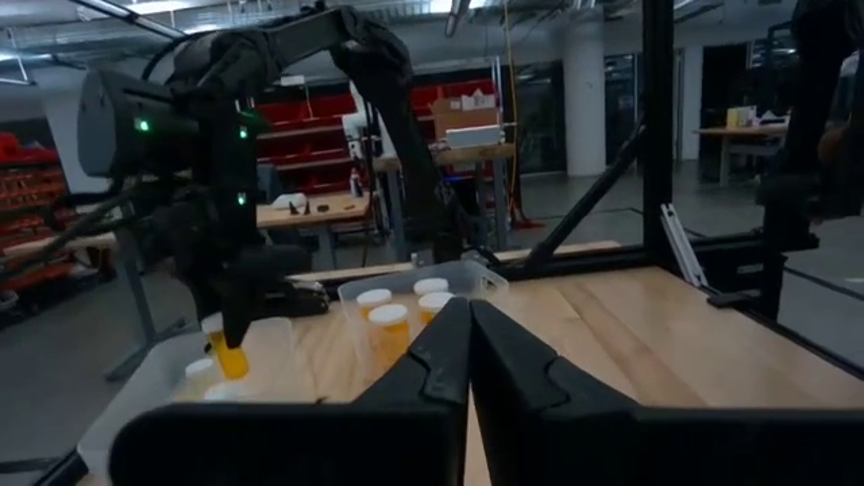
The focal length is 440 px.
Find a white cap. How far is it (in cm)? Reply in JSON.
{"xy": [388, 315], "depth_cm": 50.8}
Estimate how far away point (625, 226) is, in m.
3.96
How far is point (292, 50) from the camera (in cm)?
44.5
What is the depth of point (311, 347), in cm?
61.0
